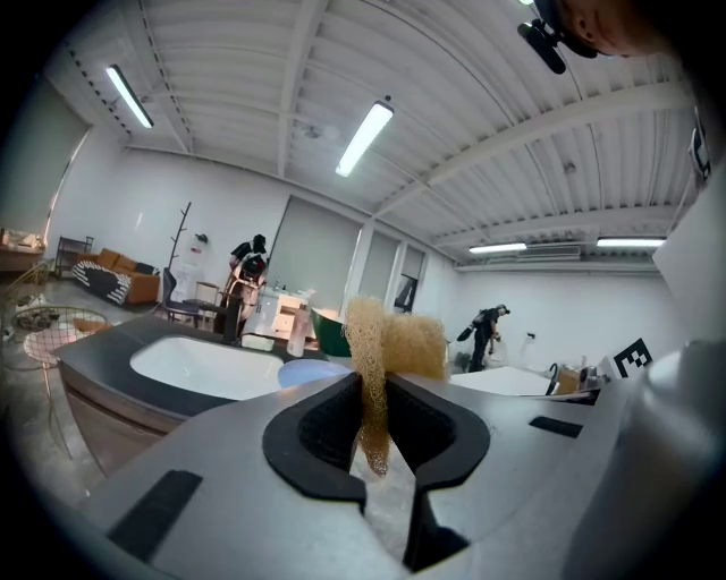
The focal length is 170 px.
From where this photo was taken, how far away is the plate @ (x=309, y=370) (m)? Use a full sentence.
Measured from the camera, the plate @ (x=309, y=370) is 0.51 m away.
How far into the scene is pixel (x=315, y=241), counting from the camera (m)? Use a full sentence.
The camera sees pixel (x=315, y=241) at a depth of 3.17 m.
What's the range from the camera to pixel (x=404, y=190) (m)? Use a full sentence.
Pixel (x=404, y=190) appears at a camera distance of 2.54 m.
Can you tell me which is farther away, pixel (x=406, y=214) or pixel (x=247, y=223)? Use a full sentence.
Checking pixel (x=406, y=214) against pixel (x=247, y=223), the farther from the camera turns out to be pixel (x=406, y=214).
